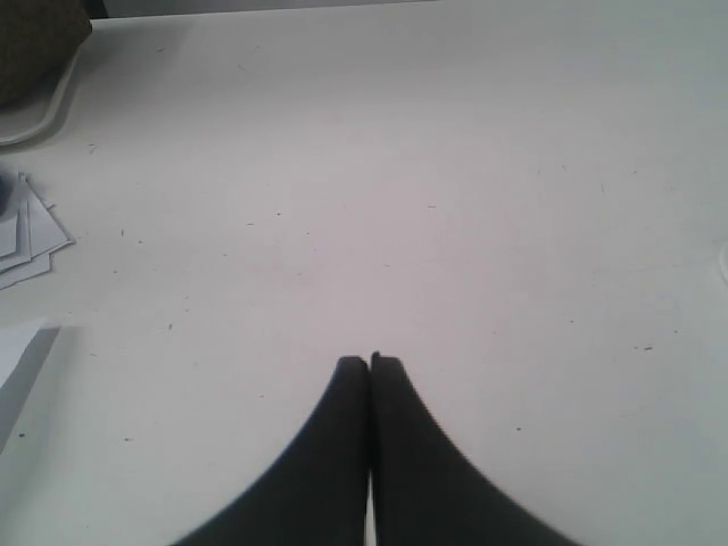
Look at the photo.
Prompt: If I'm looking through this camera, how far away is the point at (163,224)? Measure in centimeters.
Response: I'd estimate 37cm.

Prompt: Which is nearer to us in this shot, the point at (358,217) or the point at (236,49)?
Response: Looks like the point at (358,217).

Prompt: Depth estimate for the point at (247,457), please. Measure in centimeters.
Response: 25cm.

Prompt: Between the point at (236,49) and the point at (247,457), what's the distance? Measure in centimeters.
Response: Approximately 45cm.

Prompt: depth of the point at (637,216)
Measure in centimeters.
Response: Estimated at 36cm.

Prompt: Along the viewing direction, how far away is the point at (109,134)? Measure in centimeters.
Response: Maybe 46cm.

